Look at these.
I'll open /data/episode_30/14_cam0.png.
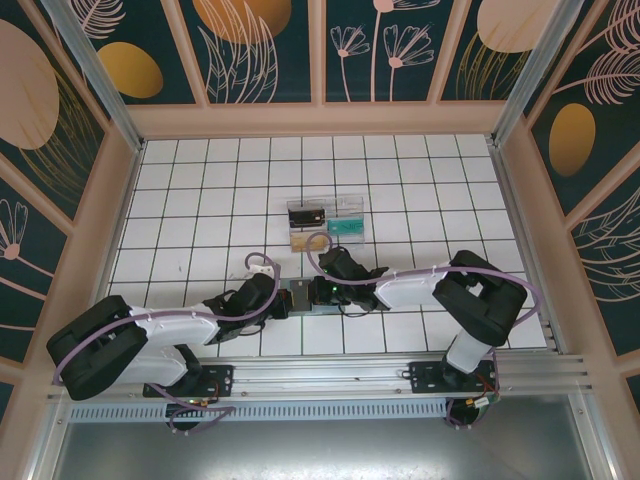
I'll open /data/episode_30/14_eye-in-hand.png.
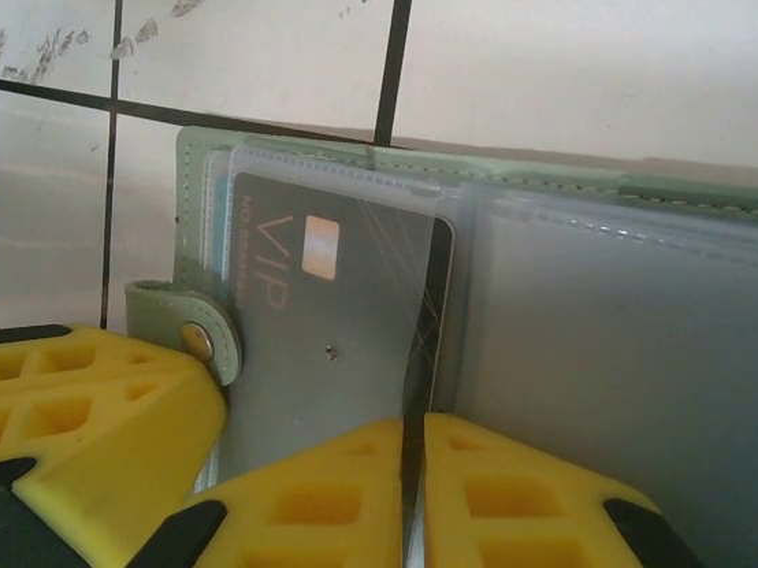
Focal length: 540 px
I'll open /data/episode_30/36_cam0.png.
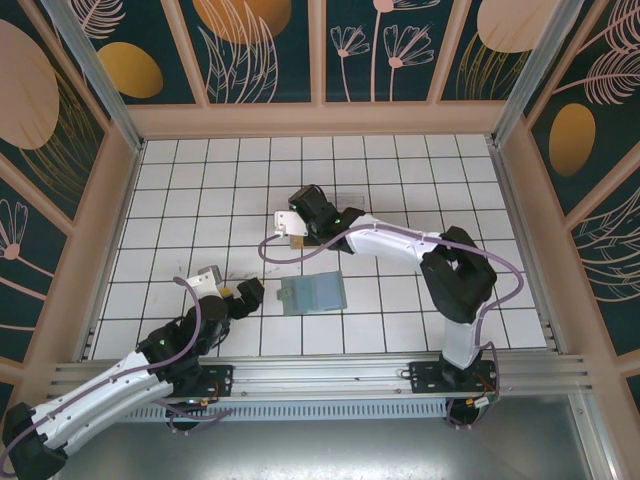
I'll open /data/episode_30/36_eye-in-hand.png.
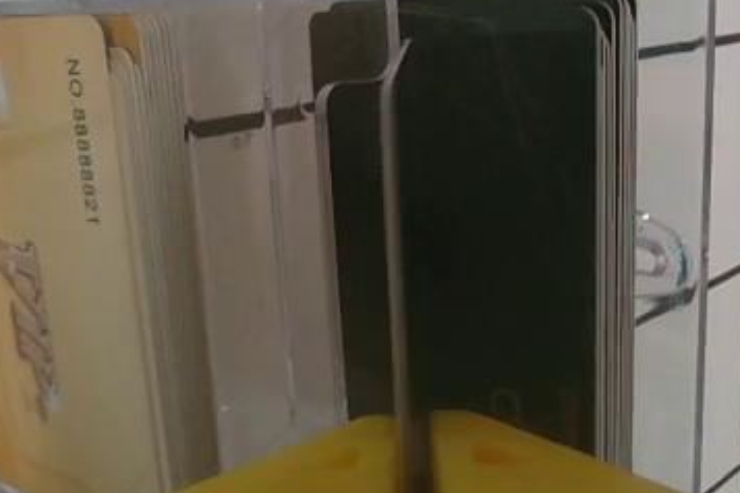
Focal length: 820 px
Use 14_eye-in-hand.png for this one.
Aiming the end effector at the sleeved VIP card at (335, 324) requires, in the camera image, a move up.
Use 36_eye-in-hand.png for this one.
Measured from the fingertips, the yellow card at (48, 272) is 3 inches away.
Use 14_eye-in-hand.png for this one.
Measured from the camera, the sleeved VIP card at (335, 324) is 4 inches away.
